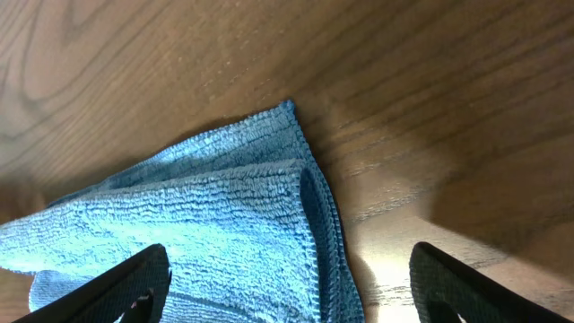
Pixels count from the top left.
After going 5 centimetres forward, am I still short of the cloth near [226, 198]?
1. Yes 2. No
2
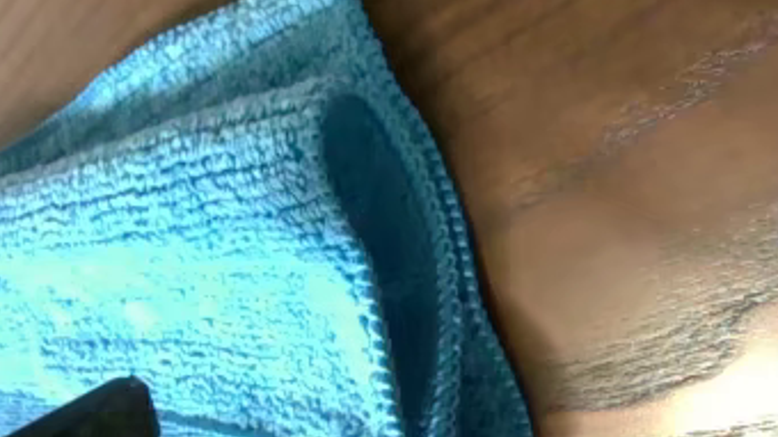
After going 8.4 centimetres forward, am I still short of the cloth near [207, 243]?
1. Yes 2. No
2
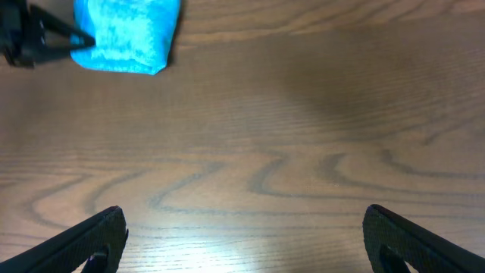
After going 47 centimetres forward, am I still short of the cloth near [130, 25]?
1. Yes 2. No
2
